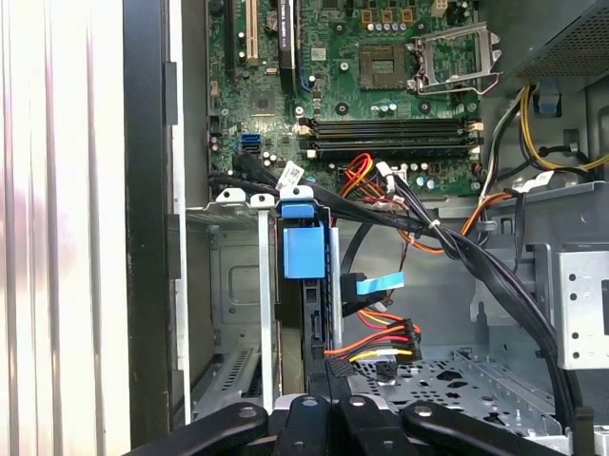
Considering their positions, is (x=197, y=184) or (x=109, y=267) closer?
(x=197, y=184)

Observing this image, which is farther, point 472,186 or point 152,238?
point 472,186

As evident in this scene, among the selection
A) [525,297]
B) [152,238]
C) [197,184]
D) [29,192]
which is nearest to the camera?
[152,238]

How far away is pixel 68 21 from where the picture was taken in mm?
358

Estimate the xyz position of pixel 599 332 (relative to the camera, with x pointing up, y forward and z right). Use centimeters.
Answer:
(-5.2, 19.2, 15.3)

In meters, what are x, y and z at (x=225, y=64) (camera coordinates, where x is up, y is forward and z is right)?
(0.150, 0.336, -0.068)

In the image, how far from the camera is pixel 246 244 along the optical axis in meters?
0.35

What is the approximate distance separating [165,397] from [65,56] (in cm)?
34.6

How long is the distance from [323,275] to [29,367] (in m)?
0.32

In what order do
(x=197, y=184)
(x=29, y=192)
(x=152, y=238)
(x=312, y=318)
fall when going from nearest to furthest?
(x=152, y=238)
(x=312, y=318)
(x=197, y=184)
(x=29, y=192)

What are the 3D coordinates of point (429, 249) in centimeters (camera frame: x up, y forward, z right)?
(-1.5, 33.6, 11.4)

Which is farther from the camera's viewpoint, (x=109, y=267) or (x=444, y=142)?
(x=109, y=267)

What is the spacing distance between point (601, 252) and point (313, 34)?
0.28 m

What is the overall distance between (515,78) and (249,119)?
23.0cm

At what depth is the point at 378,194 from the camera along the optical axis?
11.43 inches

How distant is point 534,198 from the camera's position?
0.26 m

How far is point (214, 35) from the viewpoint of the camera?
34.1cm

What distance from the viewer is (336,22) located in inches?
13.49

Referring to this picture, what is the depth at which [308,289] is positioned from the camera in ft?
0.66

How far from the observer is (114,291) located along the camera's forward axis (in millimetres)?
354

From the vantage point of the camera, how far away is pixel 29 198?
354mm

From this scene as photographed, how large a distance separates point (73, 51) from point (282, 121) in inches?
8.46

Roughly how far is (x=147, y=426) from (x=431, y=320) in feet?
0.86
